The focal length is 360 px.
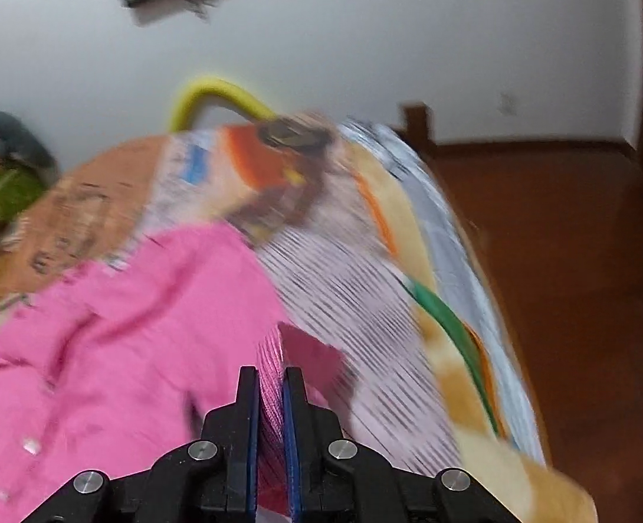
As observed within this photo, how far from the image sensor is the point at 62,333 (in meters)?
0.294

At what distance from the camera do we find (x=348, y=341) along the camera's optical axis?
9.94 inches

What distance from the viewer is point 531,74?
1.290m

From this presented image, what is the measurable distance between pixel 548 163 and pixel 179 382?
5.840 ft

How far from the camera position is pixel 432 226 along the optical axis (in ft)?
1.523

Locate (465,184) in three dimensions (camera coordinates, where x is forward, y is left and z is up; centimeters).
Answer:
(139.6, -59.5, 31.9)

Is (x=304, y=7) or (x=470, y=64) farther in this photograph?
(x=470, y=64)

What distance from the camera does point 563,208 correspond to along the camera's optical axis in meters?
1.220

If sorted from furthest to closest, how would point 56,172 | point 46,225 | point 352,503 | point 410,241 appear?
point 56,172
point 46,225
point 410,241
point 352,503

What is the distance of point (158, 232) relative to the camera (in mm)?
396

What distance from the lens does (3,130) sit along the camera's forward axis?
1.091m

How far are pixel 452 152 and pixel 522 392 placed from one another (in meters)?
1.389

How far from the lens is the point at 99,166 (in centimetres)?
72.1

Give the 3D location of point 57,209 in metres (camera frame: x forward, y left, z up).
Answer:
(0.655, 0.582, 0.131)

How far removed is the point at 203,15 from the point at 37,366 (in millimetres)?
1342

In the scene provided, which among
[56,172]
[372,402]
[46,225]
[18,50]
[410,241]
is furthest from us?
[56,172]

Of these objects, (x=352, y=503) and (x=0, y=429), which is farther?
(x=0, y=429)

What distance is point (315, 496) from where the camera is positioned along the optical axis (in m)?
0.063

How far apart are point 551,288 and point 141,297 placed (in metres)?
1.112

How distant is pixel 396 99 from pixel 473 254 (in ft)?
3.562

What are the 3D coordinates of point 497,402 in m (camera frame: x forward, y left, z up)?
(0.294, -0.170, -0.125)

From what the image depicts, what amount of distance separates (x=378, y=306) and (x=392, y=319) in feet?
0.051
